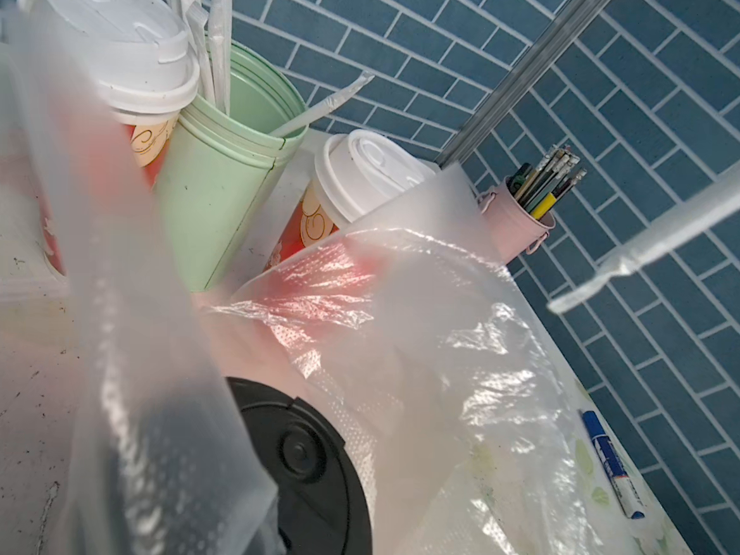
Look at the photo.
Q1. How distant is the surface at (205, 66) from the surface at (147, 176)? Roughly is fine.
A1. About 0.07 metres

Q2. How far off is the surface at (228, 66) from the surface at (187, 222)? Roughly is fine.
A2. About 0.10 metres

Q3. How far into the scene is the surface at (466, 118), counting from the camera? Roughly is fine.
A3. About 0.90 metres

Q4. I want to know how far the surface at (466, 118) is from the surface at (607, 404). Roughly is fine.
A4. About 0.53 metres

